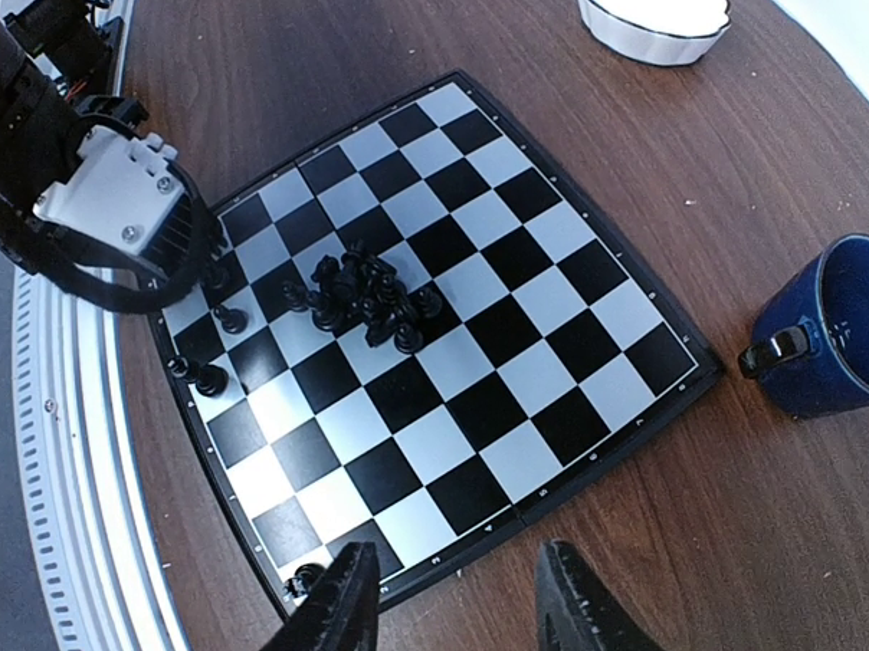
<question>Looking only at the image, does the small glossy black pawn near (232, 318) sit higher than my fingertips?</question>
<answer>yes</answer>
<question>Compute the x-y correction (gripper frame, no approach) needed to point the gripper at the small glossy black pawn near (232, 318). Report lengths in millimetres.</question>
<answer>131 left, then 28 down</answer>
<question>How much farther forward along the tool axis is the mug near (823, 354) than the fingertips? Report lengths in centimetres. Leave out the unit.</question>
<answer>9.7</answer>
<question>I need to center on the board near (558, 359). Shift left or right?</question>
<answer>right</answer>
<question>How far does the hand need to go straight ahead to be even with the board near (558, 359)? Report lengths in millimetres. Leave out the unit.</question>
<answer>161</answer>
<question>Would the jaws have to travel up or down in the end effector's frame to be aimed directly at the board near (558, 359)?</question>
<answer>down</answer>
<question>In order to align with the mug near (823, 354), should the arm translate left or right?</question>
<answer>right</answer>
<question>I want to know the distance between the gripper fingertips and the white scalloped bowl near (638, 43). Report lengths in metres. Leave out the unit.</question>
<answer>0.383</answer>
